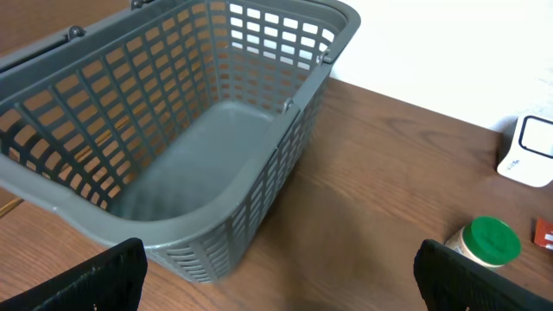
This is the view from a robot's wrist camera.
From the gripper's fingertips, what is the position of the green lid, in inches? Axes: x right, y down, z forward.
(11.8, 3.4, 11.5)
